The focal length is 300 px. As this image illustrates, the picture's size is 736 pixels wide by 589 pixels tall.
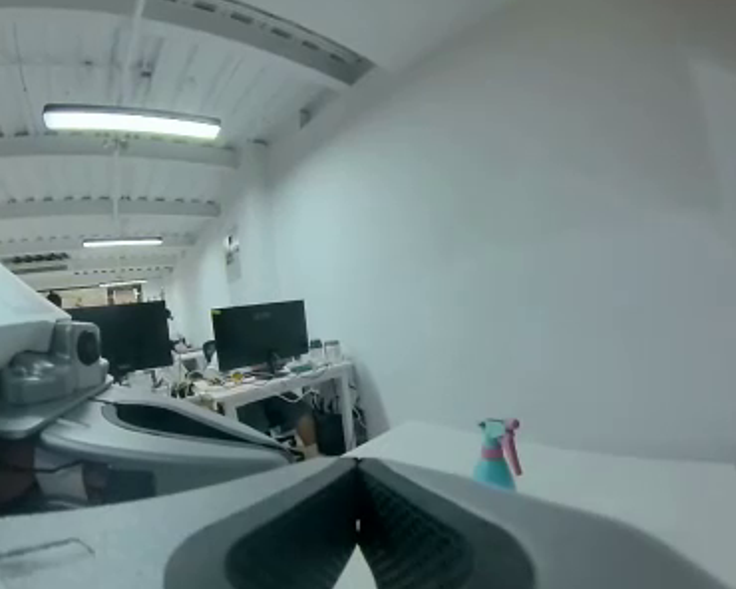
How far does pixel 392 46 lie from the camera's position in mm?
1362

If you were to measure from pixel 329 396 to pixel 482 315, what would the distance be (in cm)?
115.5

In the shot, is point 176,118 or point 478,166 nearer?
point 478,166

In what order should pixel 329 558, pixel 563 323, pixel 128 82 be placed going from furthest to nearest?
pixel 128 82 > pixel 563 323 > pixel 329 558

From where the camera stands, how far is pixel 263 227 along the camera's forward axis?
264.0 cm

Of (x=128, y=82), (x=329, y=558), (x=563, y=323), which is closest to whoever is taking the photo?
(x=329, y=558)

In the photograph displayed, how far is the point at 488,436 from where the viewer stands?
35.6 cm

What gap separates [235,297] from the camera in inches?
117.49

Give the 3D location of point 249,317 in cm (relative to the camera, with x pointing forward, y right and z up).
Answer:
(161.9, -66.9, -12.6)

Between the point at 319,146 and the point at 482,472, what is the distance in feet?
7.409

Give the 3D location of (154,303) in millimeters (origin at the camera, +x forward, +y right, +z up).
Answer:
(1329, -1086, -36)

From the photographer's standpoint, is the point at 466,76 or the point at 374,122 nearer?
the point at 466,76

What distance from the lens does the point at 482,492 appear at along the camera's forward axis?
0.077 metres

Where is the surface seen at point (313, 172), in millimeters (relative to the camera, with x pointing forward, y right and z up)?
(2167, -410, 929)

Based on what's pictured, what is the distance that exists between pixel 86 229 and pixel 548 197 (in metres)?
5.564

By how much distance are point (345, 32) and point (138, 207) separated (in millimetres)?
3401

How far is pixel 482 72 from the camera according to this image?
119.2 centimetres

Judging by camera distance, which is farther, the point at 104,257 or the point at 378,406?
the point at 104,257

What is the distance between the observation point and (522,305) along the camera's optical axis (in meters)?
1.191

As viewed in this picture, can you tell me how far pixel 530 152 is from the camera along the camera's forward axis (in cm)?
110.6

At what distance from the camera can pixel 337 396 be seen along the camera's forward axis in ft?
6.155

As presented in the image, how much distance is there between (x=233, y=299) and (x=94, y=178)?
2079 mm

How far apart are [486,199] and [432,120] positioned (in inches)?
20.96
